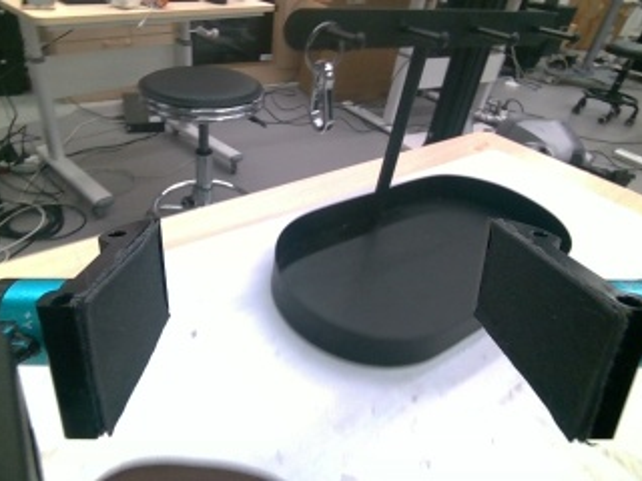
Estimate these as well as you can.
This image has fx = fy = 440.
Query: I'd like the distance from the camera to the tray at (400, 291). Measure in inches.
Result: ~14.1 inches
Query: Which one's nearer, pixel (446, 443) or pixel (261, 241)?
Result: pixel (446, 443)
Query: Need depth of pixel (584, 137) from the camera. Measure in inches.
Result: ~109.0 inches
